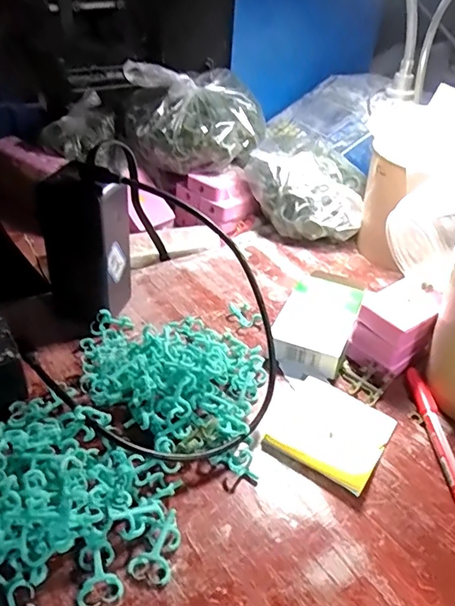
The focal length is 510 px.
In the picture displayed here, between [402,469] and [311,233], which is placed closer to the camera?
[402,469]

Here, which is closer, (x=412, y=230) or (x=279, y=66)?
(x=412, y=230)

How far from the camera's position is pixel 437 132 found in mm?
522

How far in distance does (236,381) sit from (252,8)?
458mm

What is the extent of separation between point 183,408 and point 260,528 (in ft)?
0.298

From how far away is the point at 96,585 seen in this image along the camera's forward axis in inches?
10.90

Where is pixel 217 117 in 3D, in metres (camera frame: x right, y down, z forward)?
(-0.010, -0.204, 0.567)

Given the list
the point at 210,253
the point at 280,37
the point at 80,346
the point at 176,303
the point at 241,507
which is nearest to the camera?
the point at 241,507

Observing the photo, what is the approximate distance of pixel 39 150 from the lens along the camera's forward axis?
62.3cm

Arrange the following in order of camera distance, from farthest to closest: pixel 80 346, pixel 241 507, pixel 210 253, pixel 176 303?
pixel 210 253 → pixel 176 303 → pixel 80 346 → pixel 241 507

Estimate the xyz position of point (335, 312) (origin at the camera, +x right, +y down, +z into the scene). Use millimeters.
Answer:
(94, 8, 449)

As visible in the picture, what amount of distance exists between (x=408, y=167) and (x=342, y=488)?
302 millimetres

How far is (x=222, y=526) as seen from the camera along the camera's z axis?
1.026ft

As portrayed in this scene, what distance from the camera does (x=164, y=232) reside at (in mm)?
576

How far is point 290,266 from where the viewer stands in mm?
549

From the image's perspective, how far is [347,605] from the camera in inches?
11.08

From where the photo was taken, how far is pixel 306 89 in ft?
2.392

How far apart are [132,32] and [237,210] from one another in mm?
348

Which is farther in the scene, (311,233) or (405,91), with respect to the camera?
(405,91)

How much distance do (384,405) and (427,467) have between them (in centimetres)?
5.7

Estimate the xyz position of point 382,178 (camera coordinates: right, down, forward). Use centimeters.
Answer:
(15.5, -12.5, 51.6)

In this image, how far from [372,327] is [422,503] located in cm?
13.6

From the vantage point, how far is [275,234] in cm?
59.7
